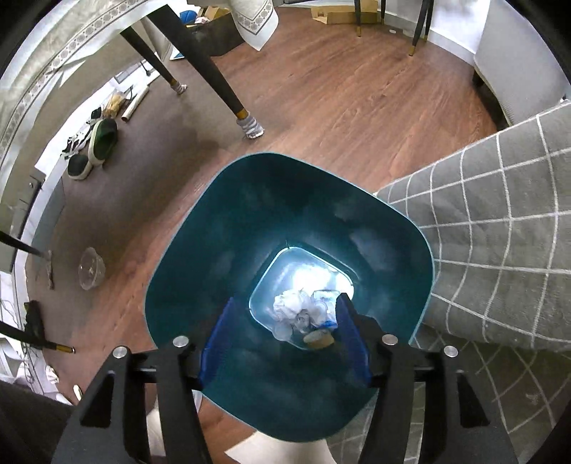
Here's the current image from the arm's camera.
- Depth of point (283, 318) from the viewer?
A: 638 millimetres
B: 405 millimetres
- B
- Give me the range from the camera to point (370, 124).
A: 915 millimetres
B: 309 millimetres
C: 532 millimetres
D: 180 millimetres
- C
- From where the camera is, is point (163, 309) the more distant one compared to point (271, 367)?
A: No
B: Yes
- A
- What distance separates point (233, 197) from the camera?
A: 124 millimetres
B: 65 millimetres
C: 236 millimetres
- C
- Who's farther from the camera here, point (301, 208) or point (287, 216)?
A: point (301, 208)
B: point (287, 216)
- B
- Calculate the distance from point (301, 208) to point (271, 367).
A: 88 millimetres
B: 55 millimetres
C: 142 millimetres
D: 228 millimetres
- D
